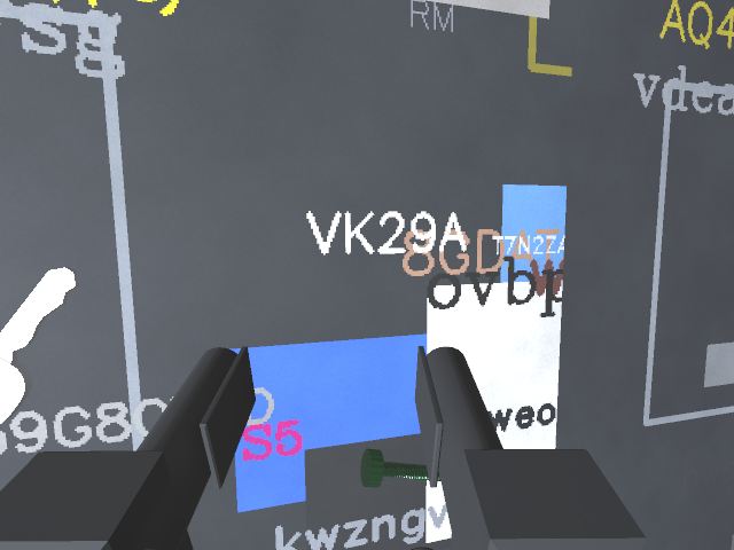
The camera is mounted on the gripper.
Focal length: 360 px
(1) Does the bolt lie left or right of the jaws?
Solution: right
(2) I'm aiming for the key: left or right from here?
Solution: left
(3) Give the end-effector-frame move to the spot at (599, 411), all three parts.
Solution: 4.4 in to the right; 1.7 in down; 1.1 in forward
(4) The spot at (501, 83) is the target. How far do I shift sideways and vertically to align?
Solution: 2.3 in to the right; 3.4 in up
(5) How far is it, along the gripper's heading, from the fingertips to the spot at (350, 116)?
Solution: about 1.5 in
